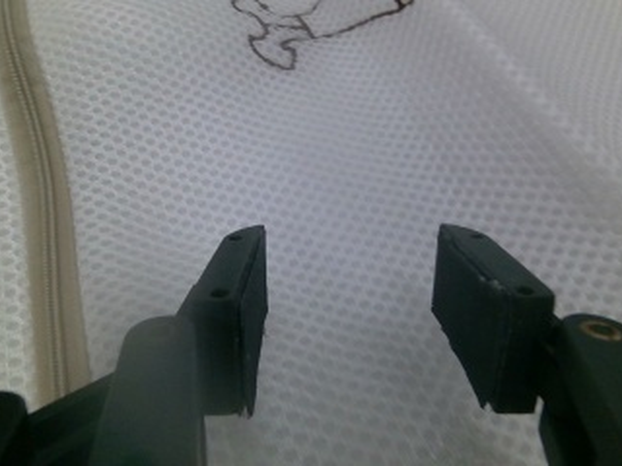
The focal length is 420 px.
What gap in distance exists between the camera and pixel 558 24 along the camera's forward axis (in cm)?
20.3

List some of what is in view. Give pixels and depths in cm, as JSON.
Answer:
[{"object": "zipper", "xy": [49, 212], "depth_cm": 14.8}]

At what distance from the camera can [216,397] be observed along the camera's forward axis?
2.97 inches

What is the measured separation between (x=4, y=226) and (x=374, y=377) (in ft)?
0.439

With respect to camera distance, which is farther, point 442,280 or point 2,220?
point 2,220

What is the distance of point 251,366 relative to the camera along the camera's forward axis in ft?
0.266

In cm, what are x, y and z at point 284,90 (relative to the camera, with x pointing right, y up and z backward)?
(-1.1, 6.0, -17.9)

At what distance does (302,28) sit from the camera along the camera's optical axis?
7.71 inches

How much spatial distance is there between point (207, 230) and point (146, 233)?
2.1 centimetres

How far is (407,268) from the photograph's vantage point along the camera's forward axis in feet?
0.466

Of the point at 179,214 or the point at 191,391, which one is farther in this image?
the point at 179,214

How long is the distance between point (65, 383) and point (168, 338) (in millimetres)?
75

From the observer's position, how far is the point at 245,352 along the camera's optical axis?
76 mm

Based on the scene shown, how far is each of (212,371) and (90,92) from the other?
0.152 m

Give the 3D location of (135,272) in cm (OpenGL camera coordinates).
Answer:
(-5.7, -1.3, -13.7)

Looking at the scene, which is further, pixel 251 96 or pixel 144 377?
pixel 251 96

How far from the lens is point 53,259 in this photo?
0.139 m

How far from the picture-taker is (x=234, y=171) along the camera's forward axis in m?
0.157
